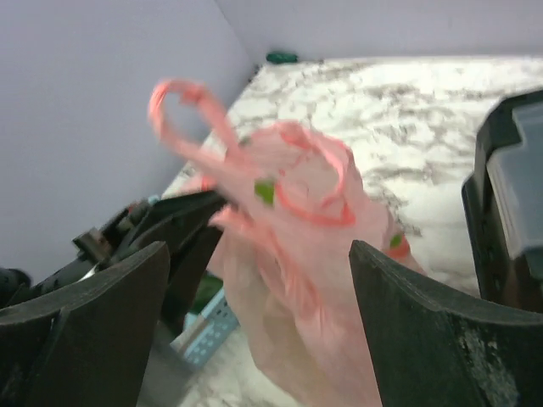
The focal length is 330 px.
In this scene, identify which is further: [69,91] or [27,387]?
[69,91]

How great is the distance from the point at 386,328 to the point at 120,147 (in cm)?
73.1

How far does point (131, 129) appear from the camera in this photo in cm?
72.2

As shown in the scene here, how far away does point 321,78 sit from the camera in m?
0.712

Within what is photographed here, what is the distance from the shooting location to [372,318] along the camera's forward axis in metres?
0.121

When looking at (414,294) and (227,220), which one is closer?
(414,294)

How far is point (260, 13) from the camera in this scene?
0.744 metres

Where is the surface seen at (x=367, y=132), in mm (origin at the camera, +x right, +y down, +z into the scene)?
(159, -123, 564)

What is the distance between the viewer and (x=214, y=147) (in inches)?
30.15

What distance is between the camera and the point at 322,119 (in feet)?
2.091

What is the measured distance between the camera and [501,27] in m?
0.491

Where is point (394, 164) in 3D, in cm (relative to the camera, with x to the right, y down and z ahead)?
(18.3, -6.1, 50.4)

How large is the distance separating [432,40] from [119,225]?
1.950ft

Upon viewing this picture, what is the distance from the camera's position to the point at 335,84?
67.8 centimetres

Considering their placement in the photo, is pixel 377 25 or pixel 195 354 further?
pixel 377 25

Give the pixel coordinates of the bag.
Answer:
(314, 246)

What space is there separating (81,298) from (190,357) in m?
0.402

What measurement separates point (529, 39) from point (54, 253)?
91.6cm
